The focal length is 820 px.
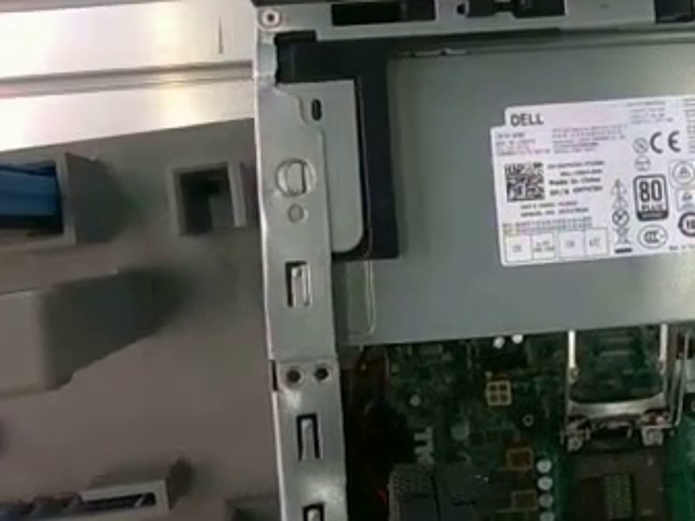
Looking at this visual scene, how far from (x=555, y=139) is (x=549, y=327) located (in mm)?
51

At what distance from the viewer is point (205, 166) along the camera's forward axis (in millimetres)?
335

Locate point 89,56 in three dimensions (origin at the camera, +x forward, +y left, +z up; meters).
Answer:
(0.378, 0.119, 0.095)

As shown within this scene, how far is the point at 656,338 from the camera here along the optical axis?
360mm

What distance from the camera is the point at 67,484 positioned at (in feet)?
1.241

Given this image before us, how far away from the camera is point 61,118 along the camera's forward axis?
14.96 inches

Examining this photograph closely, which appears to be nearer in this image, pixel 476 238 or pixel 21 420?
pixel 476 238

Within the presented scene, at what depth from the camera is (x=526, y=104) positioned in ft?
0.711

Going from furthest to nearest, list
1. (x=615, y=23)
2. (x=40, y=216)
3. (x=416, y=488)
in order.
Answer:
(x=40, y=216) → (x=615, y=23) → (x=416, y=488)

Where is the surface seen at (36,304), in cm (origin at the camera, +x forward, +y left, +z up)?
(23.6, 8.7, -1.2)

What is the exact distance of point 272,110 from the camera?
0.673 ft

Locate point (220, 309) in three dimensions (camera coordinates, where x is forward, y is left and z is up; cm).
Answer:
(37.5, 5.7, -2.1)

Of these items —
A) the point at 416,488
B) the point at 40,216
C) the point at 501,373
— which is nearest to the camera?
the point at 416,488

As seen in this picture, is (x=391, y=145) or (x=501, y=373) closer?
(x=391, y=145)

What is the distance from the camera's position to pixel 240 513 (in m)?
0.372

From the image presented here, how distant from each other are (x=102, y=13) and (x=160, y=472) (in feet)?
0.685

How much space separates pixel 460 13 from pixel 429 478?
11.6 cm

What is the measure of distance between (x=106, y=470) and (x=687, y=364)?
0.858 ft

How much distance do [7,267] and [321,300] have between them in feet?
0.725

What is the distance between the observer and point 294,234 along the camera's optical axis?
0.679ft

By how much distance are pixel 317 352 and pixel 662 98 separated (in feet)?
0.375

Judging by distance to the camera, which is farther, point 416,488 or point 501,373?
point 501,373

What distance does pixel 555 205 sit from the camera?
21.8 centimetres
